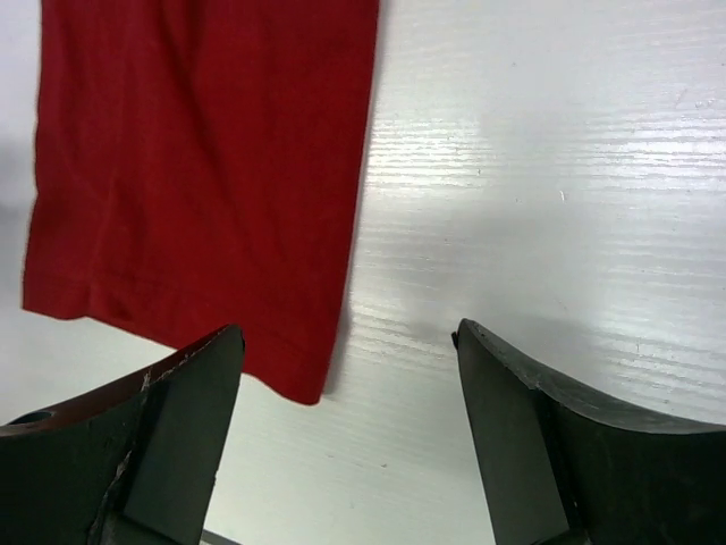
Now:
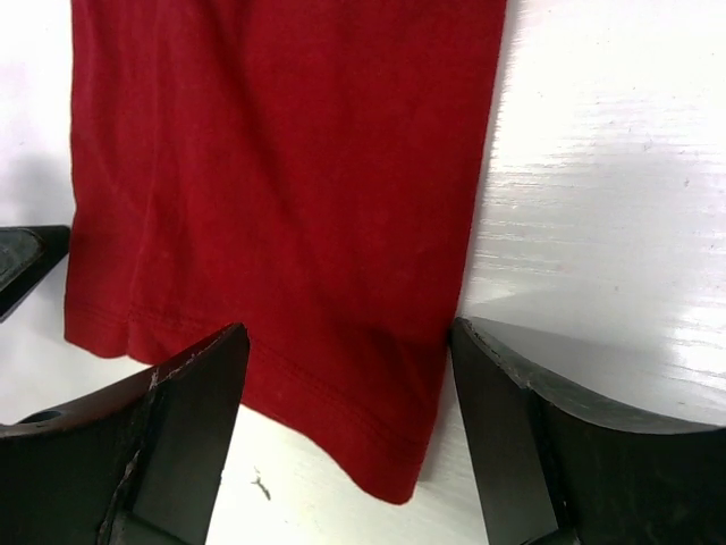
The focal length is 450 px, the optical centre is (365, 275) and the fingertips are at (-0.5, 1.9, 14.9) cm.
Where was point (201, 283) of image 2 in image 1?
[154, 251]
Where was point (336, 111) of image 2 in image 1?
[263, 121]
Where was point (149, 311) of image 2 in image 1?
[109, 276]
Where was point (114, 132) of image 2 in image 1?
[79, 131]
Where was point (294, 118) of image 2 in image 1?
[232, 125]
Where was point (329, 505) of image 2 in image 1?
[249, 411]
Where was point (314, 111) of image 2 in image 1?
[247, 121]
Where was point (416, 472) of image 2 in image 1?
[322, 381]
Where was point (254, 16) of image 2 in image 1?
[203, 49]
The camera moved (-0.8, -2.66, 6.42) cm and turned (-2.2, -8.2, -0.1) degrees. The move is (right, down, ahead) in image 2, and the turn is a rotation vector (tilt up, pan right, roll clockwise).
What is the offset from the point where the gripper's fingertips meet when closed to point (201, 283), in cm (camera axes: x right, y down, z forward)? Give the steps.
Match in image 1: (154, 251)
Lens distortion: small
Corrected for the turn = (154, 251) rotated by (2.2, 8.2, 0.1) degrees = (228, 235)
Disparity in y = 235 - 283 = -48 px
Pixels from centre = 235 - 275 = -40 px
Depth = (focal length · move down - pixels from centre · move ahead) / disparity = (450 · (-2.66) - (-40) · 6.42) / (-48) = (-1197 - (-256.8)) / (-48) = -940.2 / (-48) = 19.6 cm
Right of the camera = (x - centre x) · depth / focal length = (201 - 365) · 19.6 / 450 = -7.1 cm
Down from the camera = (y - centre y) · depth / focal length = (283 - 275) · 19.6 / 450 = 0.3 cm
From the fingertips = (right, down, depth) - fingertips = (-7.1, 0.3, 19.6) - (-0.5, 1.9, 14.9) = (-6.6, -1.6, 4.7) cm
Would the fingertips close on that exact spot? no
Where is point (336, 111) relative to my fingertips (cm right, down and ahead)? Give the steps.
Match in image 1: (263, 121)
Lens distortion: small
Corrected for the turn = (263, 121) rotated by (2.2, 8.2, 0.1) degrees = (328, 105)
Disparity in x = 328 - 336 = -8 px, too small to triangulate
Depth by eye ≈ 15.4 cm
Right of the camera = (x - centre x) · depth / focal length = (336 - 365) · 15.4 / 450 = -1.0 cm
Down from the camera = (y - centre y) · depth / focal length = (111 - 275) · 15.4 / 450 = -5.6 cm
From the fingertips = (right, down, depth) - fingertips = (-1.0, -5.6, 15.4) - (-0.5, 1.9, 14.9) = (-0.5, -7.5, 0.5) cm
Would the fingertips close on that exact spot? no
